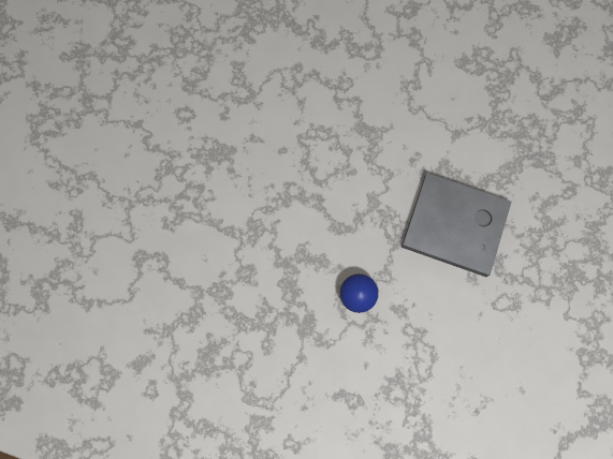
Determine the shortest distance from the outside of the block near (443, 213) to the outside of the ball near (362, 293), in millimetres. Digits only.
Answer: 85
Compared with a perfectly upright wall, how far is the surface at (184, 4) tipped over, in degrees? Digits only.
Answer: 90
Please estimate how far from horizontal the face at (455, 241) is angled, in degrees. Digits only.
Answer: 0
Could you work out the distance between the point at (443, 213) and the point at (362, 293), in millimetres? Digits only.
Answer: 215
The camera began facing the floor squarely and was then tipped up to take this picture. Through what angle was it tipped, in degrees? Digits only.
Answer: 12
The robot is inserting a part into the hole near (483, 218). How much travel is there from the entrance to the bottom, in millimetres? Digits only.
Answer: 9
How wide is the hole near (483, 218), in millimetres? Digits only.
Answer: 32
